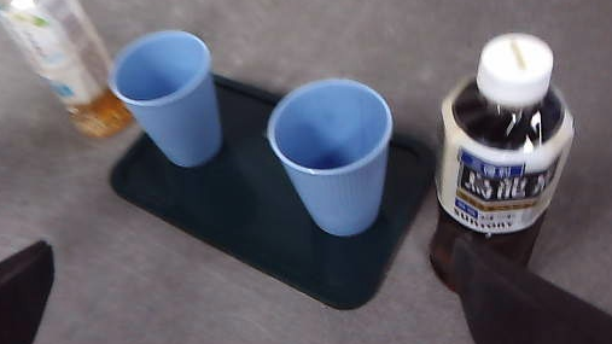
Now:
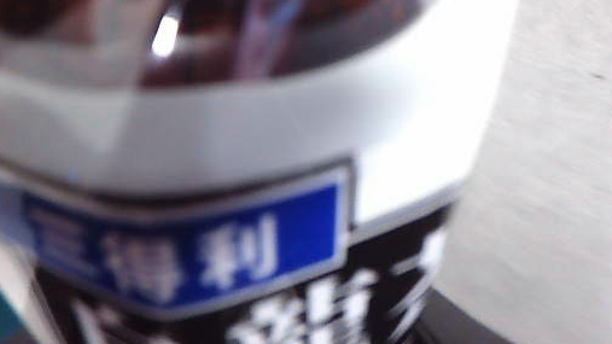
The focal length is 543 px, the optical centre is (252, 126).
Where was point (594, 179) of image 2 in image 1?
out of view
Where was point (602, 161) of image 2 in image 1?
out of view
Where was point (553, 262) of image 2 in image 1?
out of view
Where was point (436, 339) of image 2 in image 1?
on the gripper
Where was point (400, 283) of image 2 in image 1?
on the gripper
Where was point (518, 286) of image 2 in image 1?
out of view
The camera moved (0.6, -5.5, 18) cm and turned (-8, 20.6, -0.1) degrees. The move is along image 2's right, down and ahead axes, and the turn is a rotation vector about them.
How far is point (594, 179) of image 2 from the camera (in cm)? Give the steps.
Same point in image 1: out of view, so can't triangulate
Estimated depth ≈ 31.6 cm
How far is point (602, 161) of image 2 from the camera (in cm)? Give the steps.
Same point in image 1: out of view, so can't triangulate
Estimated depth ≈ 32.3 cm
